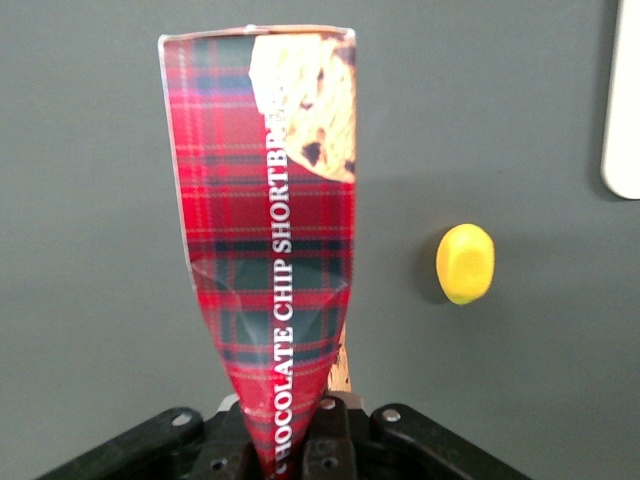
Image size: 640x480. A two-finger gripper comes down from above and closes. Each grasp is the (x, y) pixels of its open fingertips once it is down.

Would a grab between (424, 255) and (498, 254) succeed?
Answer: Yes

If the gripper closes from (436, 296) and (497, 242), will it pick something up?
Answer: Yes

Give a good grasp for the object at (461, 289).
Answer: [[420, 261], [501, 260]]

